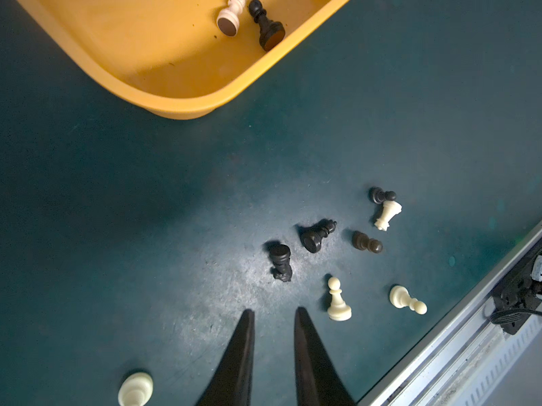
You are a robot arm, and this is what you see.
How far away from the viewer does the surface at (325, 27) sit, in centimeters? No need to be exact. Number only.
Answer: 20
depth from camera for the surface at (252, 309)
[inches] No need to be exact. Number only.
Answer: 7
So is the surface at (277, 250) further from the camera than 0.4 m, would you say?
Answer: no
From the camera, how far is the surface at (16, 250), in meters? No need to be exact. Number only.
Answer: 0.14
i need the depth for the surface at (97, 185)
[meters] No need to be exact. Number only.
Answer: 0.15
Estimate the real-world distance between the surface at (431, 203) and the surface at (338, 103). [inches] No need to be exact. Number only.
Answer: 6
